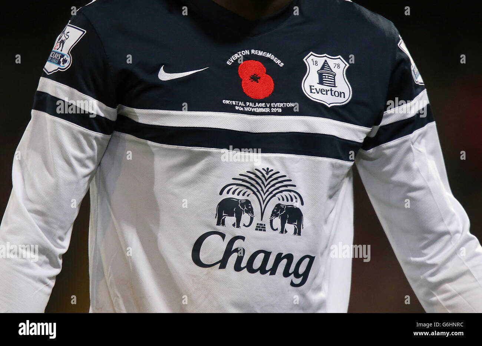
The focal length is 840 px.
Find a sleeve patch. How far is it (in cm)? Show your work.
Position in the image: (63, 49)
Edges: (49, 74), (76, 26)
Size in pixels = sqrt((76 - 49)^2 + (74 - 26)^2) = 55 px
Real size: about 8.0 cm
Distance from the camera = focal length * real size / size in pixels = 840 * 8.0 / 55 = 122.2 cm
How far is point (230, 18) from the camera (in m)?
1.276
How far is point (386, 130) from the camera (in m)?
1.375
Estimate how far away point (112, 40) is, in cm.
121.0
